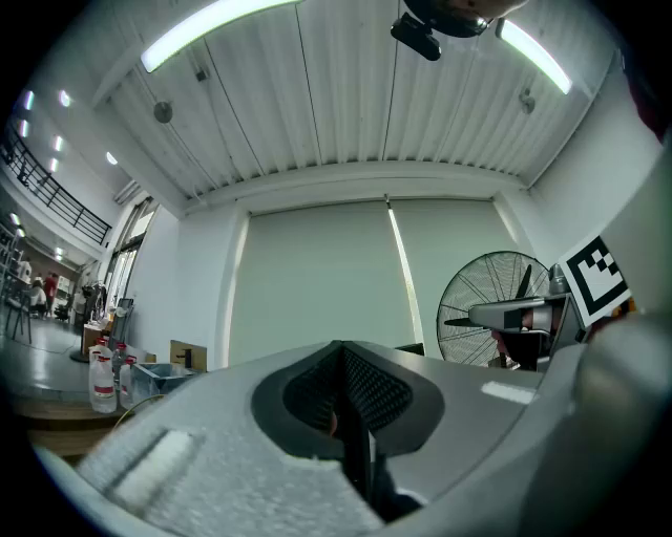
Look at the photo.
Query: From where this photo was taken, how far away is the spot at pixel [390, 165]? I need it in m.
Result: 1.612 m.
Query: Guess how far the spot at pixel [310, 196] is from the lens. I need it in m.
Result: 1.744 m.
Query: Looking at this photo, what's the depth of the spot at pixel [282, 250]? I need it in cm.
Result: 159.5 cm.
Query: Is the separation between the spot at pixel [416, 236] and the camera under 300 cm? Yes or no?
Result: Yes.
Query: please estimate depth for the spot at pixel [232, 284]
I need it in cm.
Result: 143.0 cm.
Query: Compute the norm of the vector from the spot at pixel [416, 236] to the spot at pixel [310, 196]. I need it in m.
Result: 1.268 m.
